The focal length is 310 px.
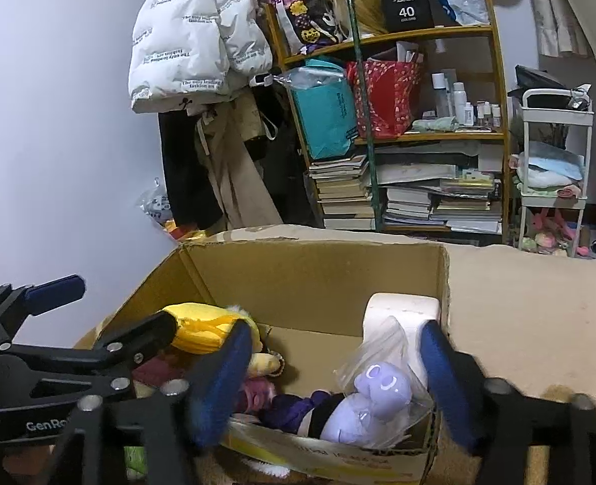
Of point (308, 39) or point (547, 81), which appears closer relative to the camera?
point (547, 81)

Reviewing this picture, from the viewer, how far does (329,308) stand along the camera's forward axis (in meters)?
0.27

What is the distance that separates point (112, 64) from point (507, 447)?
1438 millimetres

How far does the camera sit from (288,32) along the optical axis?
842 mm

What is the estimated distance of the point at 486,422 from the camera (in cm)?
5.8

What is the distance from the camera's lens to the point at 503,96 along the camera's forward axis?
63.8 centimetres

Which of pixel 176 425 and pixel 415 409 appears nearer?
pixel 176 425

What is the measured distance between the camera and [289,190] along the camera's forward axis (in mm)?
1211

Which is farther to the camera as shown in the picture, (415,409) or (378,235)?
(378,235)

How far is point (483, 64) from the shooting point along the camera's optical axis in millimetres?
812

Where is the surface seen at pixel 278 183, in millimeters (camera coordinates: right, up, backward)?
(-76, 226, -1190)

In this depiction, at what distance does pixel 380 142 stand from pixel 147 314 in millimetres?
848

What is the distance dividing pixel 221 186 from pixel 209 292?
0.86 m

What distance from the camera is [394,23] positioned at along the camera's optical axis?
0.71m

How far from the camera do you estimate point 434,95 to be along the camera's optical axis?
87.8cm

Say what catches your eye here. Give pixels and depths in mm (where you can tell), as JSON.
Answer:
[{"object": "clear bag", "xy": [378, 397]}, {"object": "tan patterned blanket", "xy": [565, 313], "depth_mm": 219}]

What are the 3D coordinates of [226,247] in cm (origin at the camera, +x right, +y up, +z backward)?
(-6.4, -0.5, -27.5)

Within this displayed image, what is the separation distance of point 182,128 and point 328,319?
0.95 meters
